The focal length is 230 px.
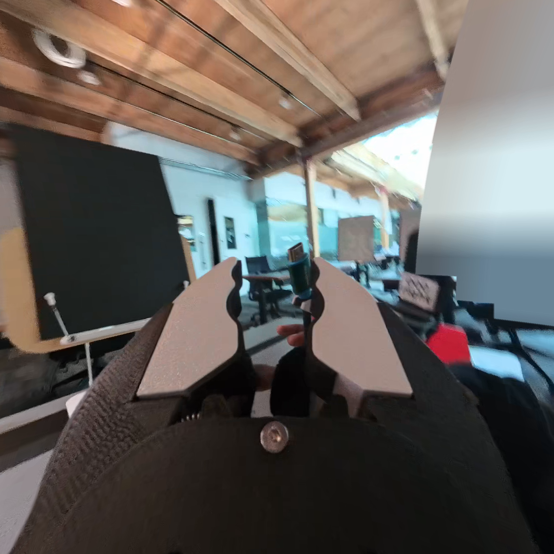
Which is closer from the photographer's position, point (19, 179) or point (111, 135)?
point (19, 179)

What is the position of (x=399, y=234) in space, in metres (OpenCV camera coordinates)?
(0.755, -0.260, 1.428)

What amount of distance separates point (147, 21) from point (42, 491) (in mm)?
3783

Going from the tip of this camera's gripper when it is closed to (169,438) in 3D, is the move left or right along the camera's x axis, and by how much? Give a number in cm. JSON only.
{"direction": "left", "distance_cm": 2.2}

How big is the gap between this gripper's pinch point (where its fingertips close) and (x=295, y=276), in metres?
0.03

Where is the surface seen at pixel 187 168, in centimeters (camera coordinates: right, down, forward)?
(-187.2, -226.2, 484.0)

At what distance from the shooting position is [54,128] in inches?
152.89

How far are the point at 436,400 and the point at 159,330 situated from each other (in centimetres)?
8.5

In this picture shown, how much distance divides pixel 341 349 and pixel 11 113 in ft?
19.23

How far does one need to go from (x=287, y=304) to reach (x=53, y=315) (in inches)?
166.75

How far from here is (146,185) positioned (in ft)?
1.97

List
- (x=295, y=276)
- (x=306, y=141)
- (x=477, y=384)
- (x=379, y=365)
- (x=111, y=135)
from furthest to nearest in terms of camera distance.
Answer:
(x=306, y=141) → (x=111, y=135) → (x=477, y=384) → (x=295, y=276) → (x=379, y=365)

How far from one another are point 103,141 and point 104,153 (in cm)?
499.1

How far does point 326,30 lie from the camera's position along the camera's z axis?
2648 millimetres

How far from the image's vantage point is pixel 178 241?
0.62 metres

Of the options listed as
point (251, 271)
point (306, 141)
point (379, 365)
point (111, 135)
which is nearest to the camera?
point (379, 365)

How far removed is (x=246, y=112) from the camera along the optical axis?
3.72m

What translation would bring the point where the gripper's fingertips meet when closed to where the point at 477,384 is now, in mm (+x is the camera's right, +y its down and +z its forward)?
(221, 128, 112)

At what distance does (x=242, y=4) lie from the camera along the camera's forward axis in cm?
210.6

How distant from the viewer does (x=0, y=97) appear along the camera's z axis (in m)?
3.26

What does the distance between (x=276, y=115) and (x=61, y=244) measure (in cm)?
473.8

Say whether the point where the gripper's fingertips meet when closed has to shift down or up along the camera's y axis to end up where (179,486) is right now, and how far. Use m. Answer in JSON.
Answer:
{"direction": "down", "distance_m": 0.048}

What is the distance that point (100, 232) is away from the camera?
19.84 inches

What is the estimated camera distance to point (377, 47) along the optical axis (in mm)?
2921

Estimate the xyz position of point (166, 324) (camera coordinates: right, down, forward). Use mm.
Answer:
(-39, 17, 82)

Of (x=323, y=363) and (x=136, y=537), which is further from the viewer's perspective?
(x=323, y=363)

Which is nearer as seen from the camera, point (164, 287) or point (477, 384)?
point (477, 384)
